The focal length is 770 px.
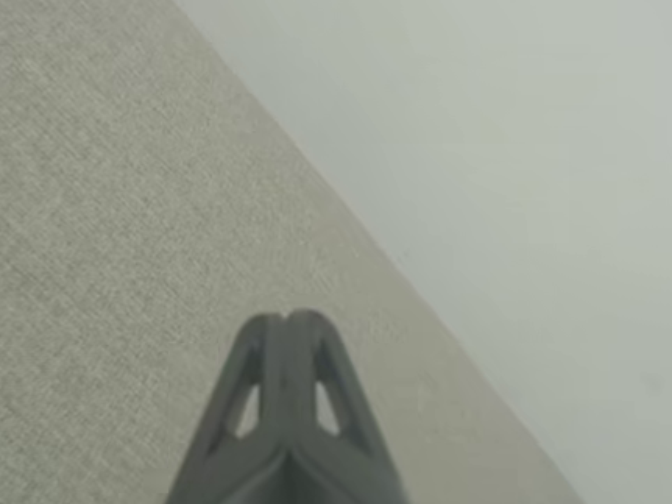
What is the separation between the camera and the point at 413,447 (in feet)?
1.17

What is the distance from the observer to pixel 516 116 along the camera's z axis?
663 mm

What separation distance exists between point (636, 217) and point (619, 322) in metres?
0.12

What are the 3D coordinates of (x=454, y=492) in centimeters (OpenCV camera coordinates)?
(5.8, 11.8, 36.9)

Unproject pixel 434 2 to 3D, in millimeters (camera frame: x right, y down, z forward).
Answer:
(79, -200, 619)

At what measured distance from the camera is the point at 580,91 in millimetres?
645

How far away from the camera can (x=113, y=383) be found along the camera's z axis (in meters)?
0.23

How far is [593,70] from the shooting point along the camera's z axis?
635mm

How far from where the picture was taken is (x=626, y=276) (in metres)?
0.73

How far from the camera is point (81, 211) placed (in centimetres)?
25.5

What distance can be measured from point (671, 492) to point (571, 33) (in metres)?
0.56

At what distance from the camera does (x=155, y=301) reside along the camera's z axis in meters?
0.26

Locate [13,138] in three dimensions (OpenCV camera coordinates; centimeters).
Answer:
(-10.5, -3.7, 24.5)

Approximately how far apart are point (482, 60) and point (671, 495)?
0.57 metres

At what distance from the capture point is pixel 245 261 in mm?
321

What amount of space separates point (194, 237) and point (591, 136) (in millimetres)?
467
